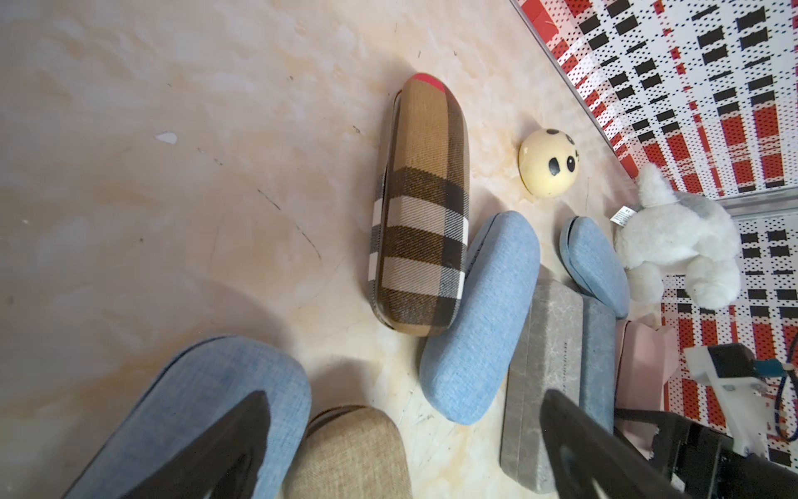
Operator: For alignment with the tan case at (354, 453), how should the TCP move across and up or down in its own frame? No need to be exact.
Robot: left: 2 centimeters, down: 5 centimeters
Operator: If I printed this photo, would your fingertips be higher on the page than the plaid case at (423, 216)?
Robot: nope
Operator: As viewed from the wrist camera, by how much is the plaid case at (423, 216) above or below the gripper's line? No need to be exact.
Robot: up: 3 centimeters
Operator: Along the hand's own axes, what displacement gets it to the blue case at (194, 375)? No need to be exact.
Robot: left: 7 centimeters, up: 0 centimeters, forward: 1 centimeter
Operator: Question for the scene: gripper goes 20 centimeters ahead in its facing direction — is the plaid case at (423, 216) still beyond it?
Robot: nope
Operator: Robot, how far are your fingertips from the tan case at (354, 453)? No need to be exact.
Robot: 6 centimeters
